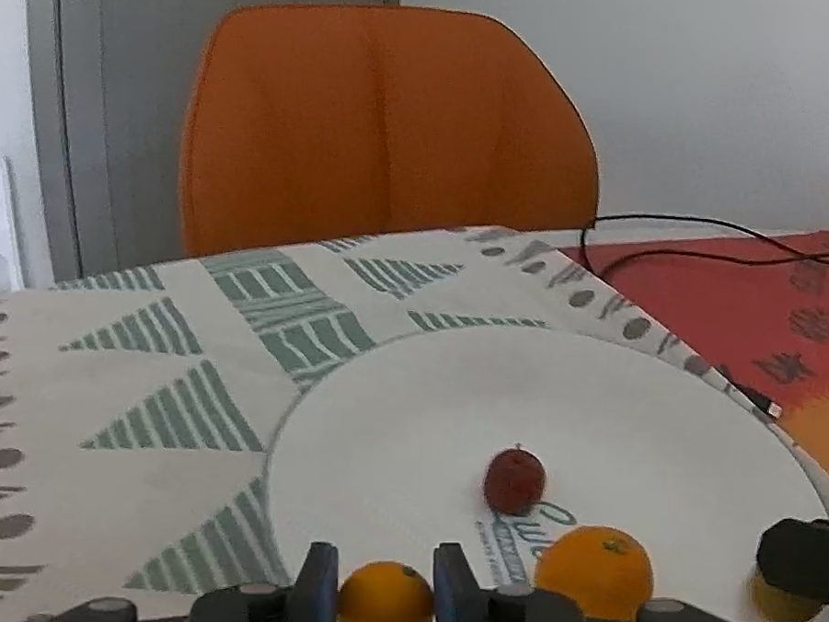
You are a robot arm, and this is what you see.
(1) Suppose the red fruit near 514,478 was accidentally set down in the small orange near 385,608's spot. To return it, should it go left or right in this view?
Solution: Right.
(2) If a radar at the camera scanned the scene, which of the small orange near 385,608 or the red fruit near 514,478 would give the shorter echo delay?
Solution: The small orange.
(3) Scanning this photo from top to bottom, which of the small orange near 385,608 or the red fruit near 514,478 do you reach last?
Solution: The small orange.
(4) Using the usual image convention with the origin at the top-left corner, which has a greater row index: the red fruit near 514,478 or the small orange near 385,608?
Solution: The small orange.
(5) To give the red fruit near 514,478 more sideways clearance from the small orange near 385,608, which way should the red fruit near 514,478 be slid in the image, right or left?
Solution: Right.
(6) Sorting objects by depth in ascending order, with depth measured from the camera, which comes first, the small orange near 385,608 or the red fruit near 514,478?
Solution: The small orange.
